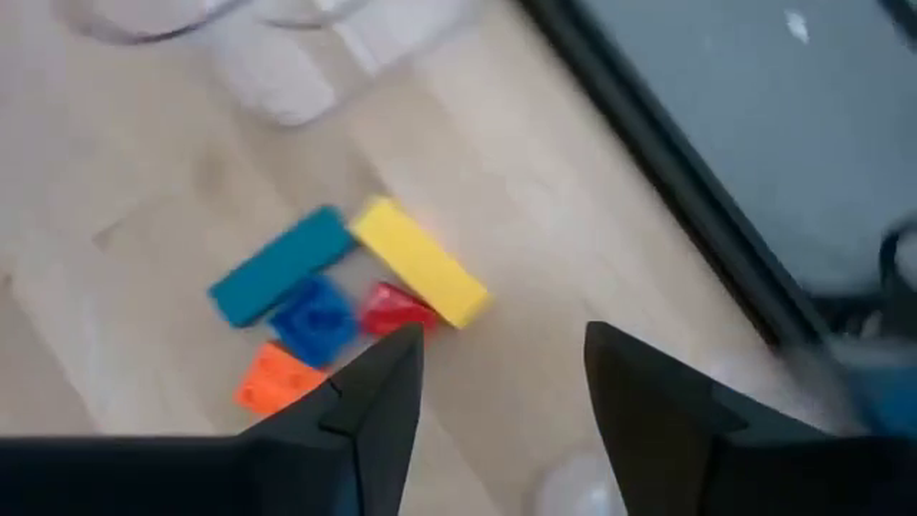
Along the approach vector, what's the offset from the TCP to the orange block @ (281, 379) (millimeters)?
84 mm
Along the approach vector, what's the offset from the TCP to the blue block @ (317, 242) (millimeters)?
116 mm
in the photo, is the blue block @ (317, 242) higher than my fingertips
yes
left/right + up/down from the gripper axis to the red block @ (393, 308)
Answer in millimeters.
left: 43 mm; down: 44 mm
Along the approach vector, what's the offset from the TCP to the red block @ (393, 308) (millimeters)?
104 mm
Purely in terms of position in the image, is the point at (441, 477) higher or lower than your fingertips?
lower
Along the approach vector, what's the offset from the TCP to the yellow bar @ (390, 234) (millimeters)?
117 mm
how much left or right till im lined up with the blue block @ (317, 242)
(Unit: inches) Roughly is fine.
left: 3 in
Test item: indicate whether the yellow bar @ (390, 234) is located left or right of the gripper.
left
